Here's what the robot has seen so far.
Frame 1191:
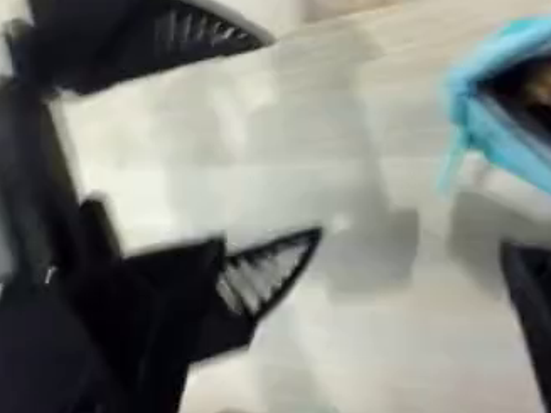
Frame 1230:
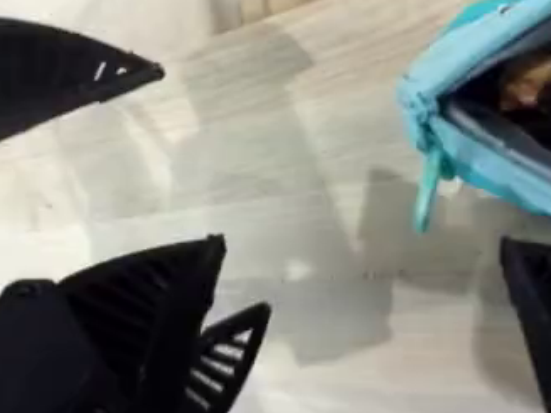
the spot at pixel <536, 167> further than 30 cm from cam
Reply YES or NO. NO
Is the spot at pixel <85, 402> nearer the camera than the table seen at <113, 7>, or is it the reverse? Should be the spot at pixel <85, 402>.
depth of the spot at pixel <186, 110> Looks like 36 cm.
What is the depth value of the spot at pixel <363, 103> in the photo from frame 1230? The depth is 30 cm.
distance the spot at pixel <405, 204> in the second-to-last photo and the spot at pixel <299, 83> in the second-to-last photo 11 cm
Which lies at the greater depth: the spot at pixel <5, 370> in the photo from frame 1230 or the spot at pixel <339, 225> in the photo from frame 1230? The more distant is the spot at pixel <339, 225> in the photo from frame 1230.
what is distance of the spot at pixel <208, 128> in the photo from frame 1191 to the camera It's about 47 cm away.
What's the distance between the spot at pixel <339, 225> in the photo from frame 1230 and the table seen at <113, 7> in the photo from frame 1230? They're about 20 cm apart.
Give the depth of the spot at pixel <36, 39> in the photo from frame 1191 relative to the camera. Its depth is about 28 cm.
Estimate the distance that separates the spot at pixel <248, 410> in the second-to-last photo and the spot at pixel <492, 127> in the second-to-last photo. My estimate is 31 cm.
